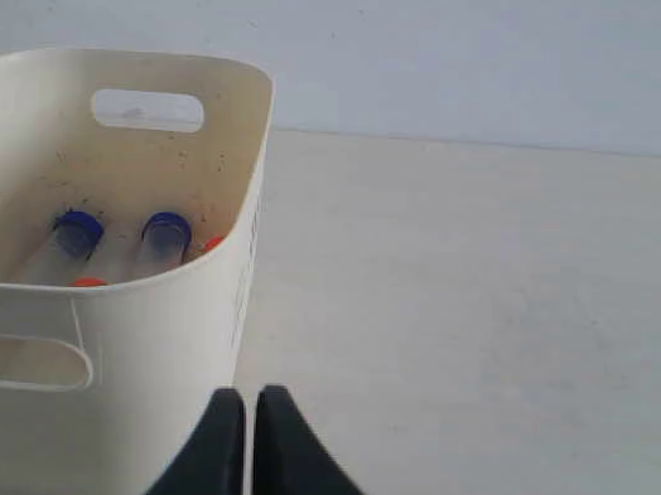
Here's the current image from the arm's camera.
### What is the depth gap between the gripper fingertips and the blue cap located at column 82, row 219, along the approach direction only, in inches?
About 13.1 inches

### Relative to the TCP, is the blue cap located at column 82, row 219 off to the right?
No

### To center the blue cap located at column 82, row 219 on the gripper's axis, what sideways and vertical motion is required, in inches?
4.7 inches left, 2.1 inches down

